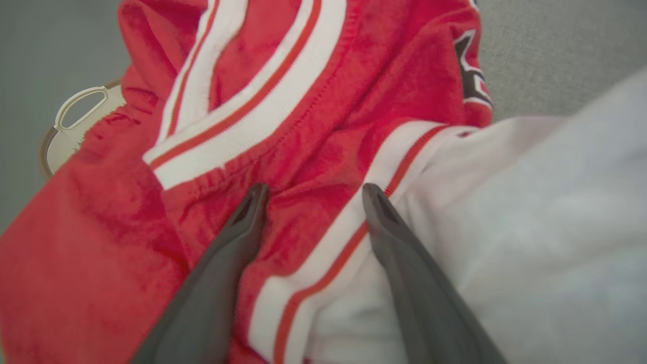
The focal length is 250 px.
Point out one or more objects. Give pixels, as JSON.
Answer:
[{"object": "garment", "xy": [303, 100]}]

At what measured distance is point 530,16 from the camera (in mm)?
158

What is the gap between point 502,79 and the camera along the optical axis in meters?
0.135

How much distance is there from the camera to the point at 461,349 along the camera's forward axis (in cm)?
5.0

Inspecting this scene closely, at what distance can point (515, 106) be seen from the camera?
126 millimetres

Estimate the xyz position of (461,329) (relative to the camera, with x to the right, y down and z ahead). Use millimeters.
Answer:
(31, 34, 53)

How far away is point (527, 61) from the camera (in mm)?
139

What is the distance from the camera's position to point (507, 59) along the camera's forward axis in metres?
0.141

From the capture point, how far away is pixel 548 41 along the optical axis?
145 mm

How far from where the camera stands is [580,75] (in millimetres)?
130
